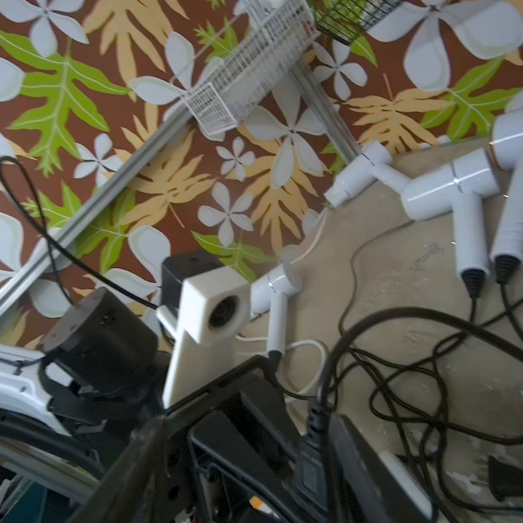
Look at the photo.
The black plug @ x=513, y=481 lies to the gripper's right.
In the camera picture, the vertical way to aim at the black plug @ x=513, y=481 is down.
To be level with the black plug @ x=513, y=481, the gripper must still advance eight centimetres.
